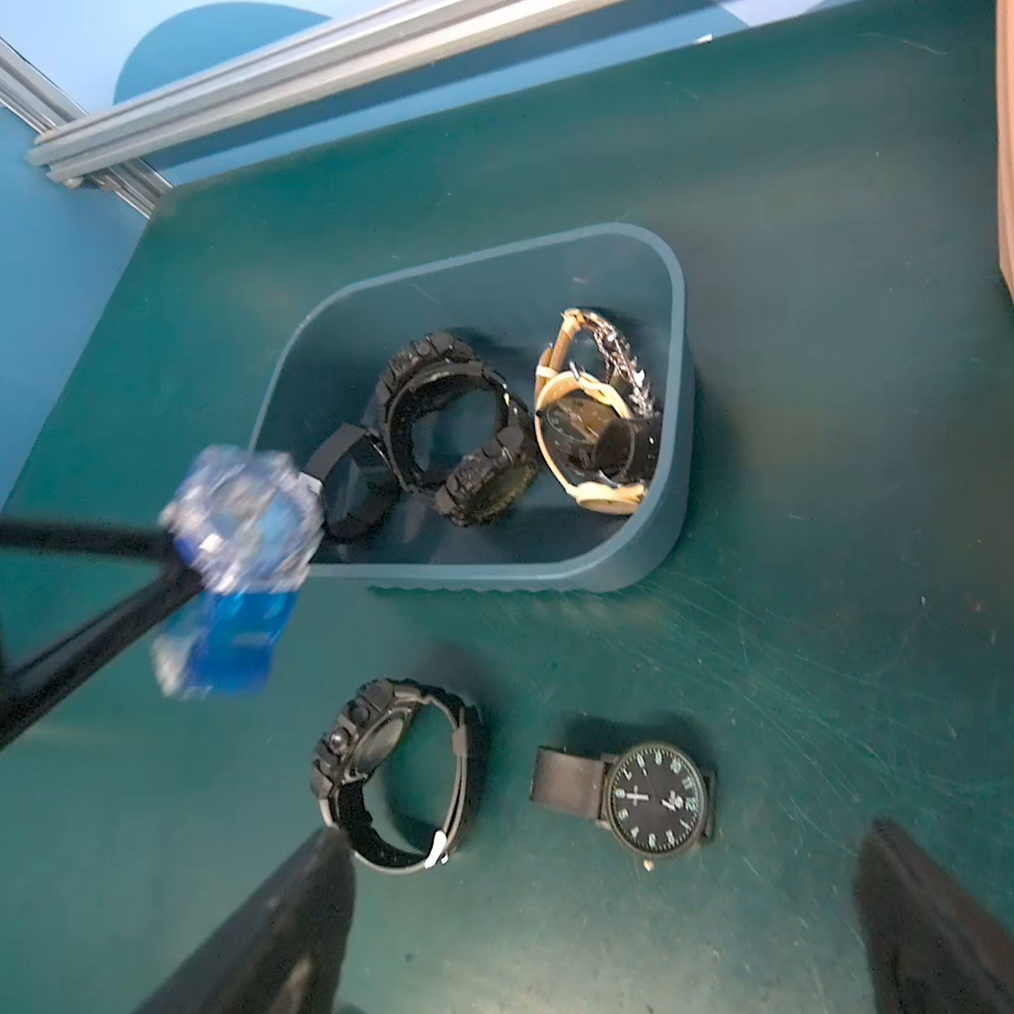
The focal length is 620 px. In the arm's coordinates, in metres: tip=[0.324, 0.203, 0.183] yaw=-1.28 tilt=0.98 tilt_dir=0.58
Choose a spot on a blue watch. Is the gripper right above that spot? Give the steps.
Blue watch: at (239, 529)
Where the gripper would land: (758, 862)
Offset right in the image: about -0.130 m
Offset up in the image: about 0.088 m
Image right, in the arm's axes = (cos(yaw), sin(yaw)) = (cos(-1.28), sin(-1.28)) = (0.287, -0.958)
Image up, in the arm's axes = (-sin(yaw), cos(yaw)) = (0.958, 0.287)
Move = offset right * image right + offset up * image up = -0.130 * (0.287, -0.958) + 0.088 * (0.958, 0.287) = (0.047, 0.150) m
New position = tip + move = (0.324, 0.203) + (0.047, 0.150) = (0.371, 0.353) m
Distance to move = sqrt(0.047^2 + 0.150^2) = 0.157 m
Lined up (within 0.02 m)? 0.157 >= 0.02, so no
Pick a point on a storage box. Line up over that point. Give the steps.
Storage box: at (674, 398)
Where the gripper would land: (758, 862)
Offset right in the image: about -0.006 m
Offset up in the image: about 0.155 m
Image right, in the arm's axes = (cos(yaw), sin(yaw)) = (cos(-1.28), sin(-1.28)) = (0.287, -0.958)
Image up, in the arm's axes = (-sin(yaw), cos(yaw)) = (0.958, 0.287)
Move = offset right * image right + offset up * image up = -0.006 * (0.287, -0.958) + 0.155 * (0.958, 0.287) = (0.147, 0.050) m
New position = tip + move = (0.324, 0.203) + (0.147, 0.050) = (0.471, 0.253) m
Distance to move = sqrt(0.147^2 + 0.050^2) = 0.155 m
Lined up before moving (within 0.02 m)? 0.155 >= 0.02, so no
